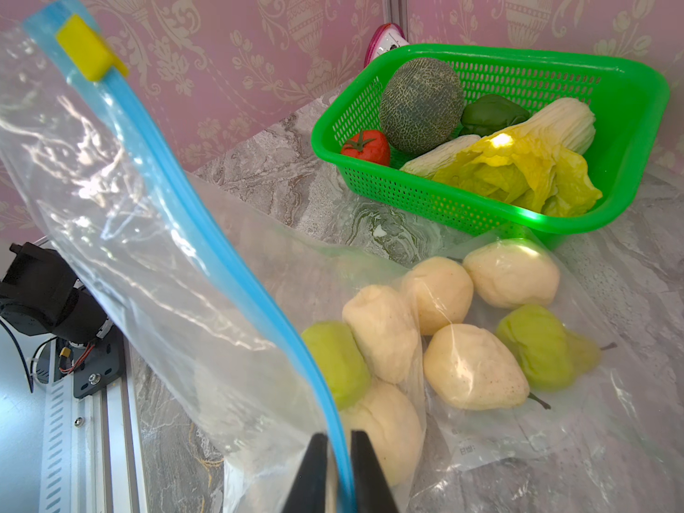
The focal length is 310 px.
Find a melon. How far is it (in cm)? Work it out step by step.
Position in the image: (420, 109)
Opposite edges: (385, 88), (457, 124)
Apparent span = sqrt((457 - 385)**2 + (124 - 88)**2) = 80 px
Real span ~ 11.0 cm
Depth = focal length * real span / apparent span = 310 * 11.0 / 80 = 42.6 cm
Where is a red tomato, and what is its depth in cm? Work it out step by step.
Position in the image: (368, 145)
Opposite edges: (350, 140), (390, 150)
Apparent span = sqrt((390 - 350)**2 + (150 - 140)**2) = 41 px
Real span ~ 6.1 cm
Depth = focal length * real span / apparent span = 310 * 6.1 / 41 = 46.1 cm
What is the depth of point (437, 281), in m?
0.315
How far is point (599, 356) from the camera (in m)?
0.301
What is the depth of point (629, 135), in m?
0.334
